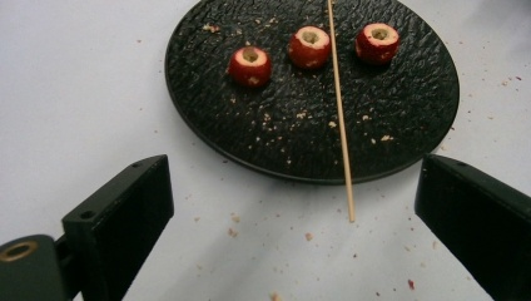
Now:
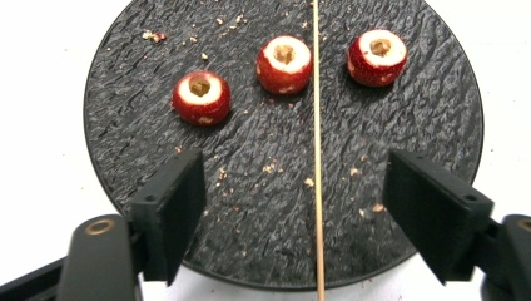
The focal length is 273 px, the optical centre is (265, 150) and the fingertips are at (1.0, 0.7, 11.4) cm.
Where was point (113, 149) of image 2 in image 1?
[187, 96]
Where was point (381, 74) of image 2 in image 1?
[381, 52]
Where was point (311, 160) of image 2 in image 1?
[331, 111]
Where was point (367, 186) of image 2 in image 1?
[376, 126]
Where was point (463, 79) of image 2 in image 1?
[442, 57]
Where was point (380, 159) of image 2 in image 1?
[384, 111]
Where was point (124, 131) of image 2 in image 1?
[194, 86]
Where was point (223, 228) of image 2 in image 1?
[271, 148]
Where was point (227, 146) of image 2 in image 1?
[269, 100]
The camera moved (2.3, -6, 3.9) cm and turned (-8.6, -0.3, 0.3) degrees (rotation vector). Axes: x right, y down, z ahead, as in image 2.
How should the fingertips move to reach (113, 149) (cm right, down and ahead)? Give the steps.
Same point in image 1: (187, 96)
Lens distortion: small
Corrected for the turn = (187, 96) rotated by (8.6, 0.3, -0.3) degrees = (185, 52)
Shift in y = 52 - 149 = -97 px
Pixels from centre = 52 - 150 = -98 px
Depth = (focal length × move down - pixels from centre × move ahead) / shift = (273 × (-6) - (-98) × 3.9) / (-97) = (-1638 - (-382.2)) / (-97) = -1255.8 / (-97) = 12.9 cm
Right of the camera = (x - centre x) × depth / focal length = (113 - 265) × 12.9 / 273 = -7.2 cm
Down from the camera = (y - centre y) × depth / focal length = (149 - 150) × 12.9 / 273 = 0.0 cm
From the fingertips = (right, down, depth) - fingertips = (-7.2, 0.0, 12.9) - (1.0, 0.7, 11.4) = (-8.2, -0.7, 1.5) cm
Is that point where the fingertips would close? no
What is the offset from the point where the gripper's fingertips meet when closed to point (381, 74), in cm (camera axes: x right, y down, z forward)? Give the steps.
Same point in image 1: (381, 52)
Lens distortion: small
Corrected for the turn = (381, 52) rotated by (8.6, 0.3, -0.3) degrees = (390, 2)
Shift in y = 2 - 74 = -72 px
Pixels from centre = 2 - 150 = -148 px
Depth = (focal length × move down - pixels from centre × move ahead) / shift = (273 × (-6) - (-148) × 3.9) / (-72) = (-1638 - (-577.2)) / (-72) = -1060.8 / (-72) = 14.7 cm
Right of the camera = (x - centre x) × depth / focal length = (381 - 265) × 14.7 / 273 = 6.2 cm
Down from the camera = (y - centre y) × depth / focal length = (74 - 150) × 14.7 / 273 = -4.1 cm
From the fingertips = (right, down, depth) - fingertips = (6.2, -4.1, 14.7) - (1.0, 0.7, 11.4) = (5.2, -4.8, 3.3) cm
Is that point where the fingertips would close? no
